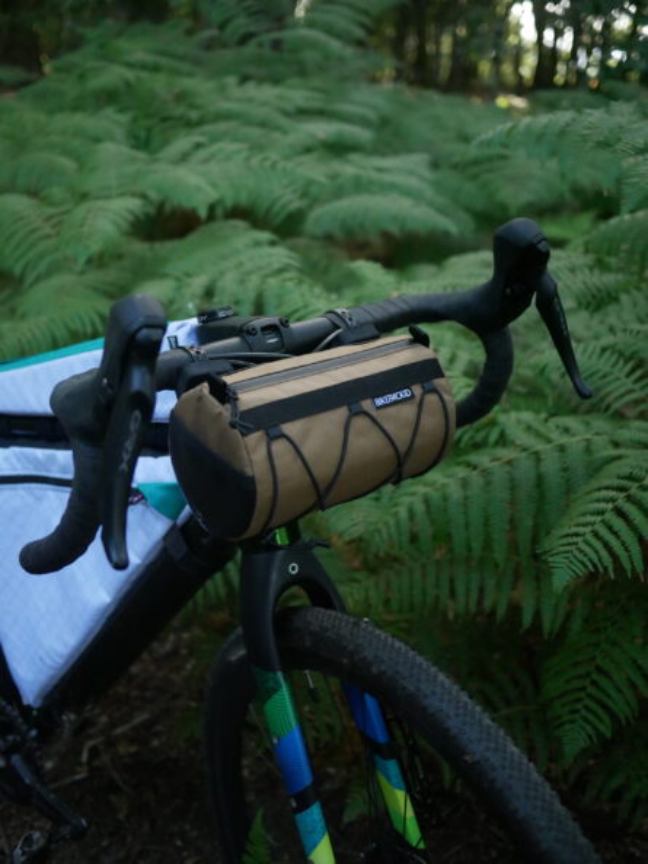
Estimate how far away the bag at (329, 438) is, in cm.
89.1
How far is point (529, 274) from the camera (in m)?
0.91
